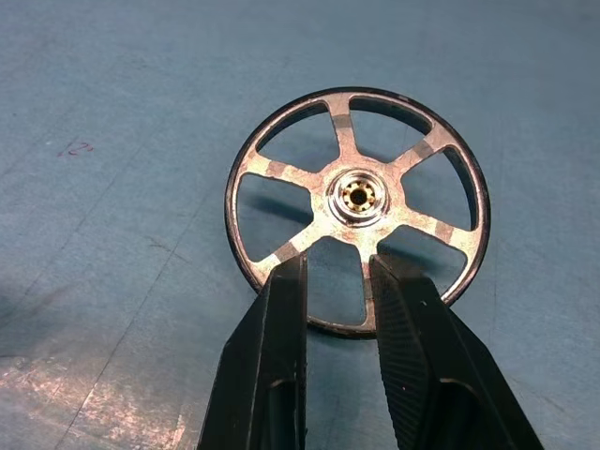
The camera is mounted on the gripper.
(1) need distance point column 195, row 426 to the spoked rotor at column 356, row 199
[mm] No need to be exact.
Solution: 84
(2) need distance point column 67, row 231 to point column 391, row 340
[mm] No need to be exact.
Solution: 123
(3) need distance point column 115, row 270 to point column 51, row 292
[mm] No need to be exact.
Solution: 21
